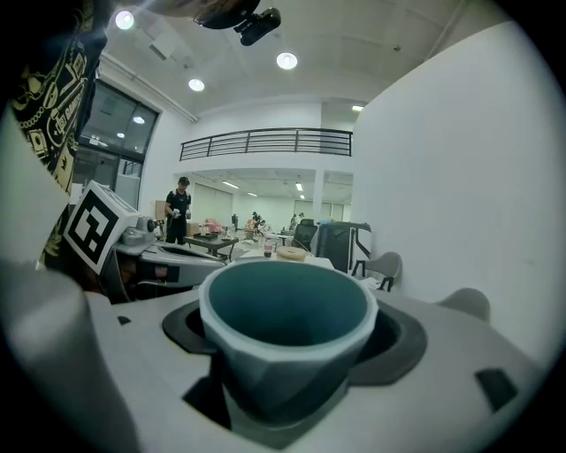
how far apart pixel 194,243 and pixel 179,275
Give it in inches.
roughly 75.1 in
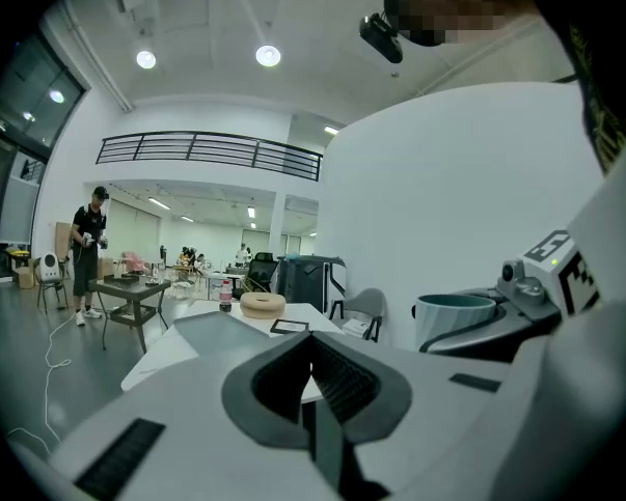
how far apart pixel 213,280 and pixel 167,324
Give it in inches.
roughly 55.5 in
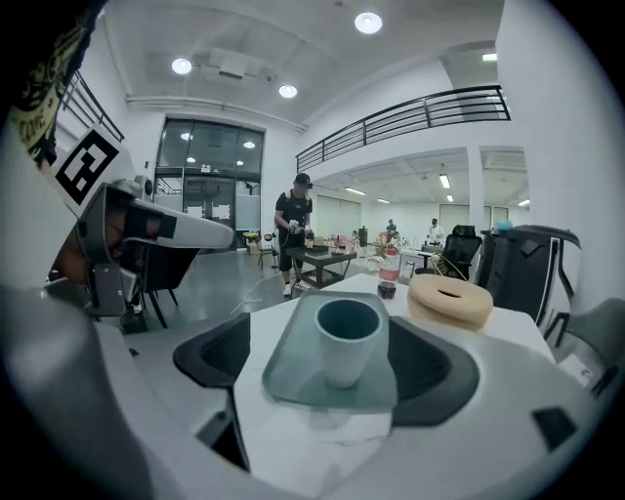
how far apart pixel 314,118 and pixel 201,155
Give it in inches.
roughly 165.0 in
